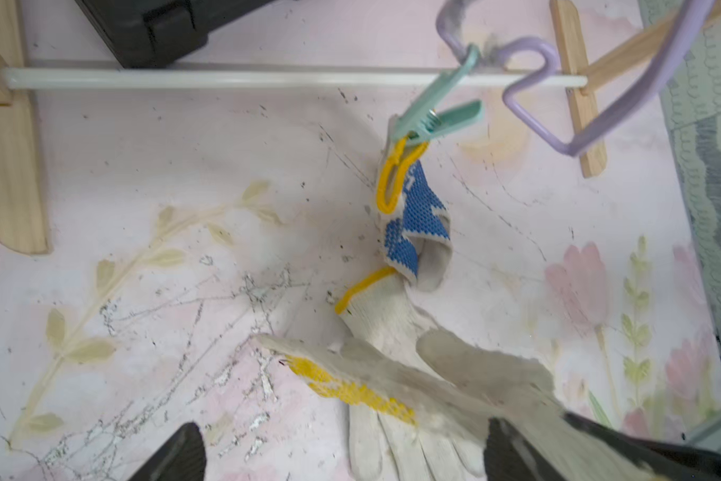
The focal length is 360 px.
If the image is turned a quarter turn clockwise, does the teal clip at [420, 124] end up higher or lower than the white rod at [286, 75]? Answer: Lower
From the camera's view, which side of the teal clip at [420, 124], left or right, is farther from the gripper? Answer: Right
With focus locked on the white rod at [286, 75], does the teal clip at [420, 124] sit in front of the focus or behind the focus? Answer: In front of the focus
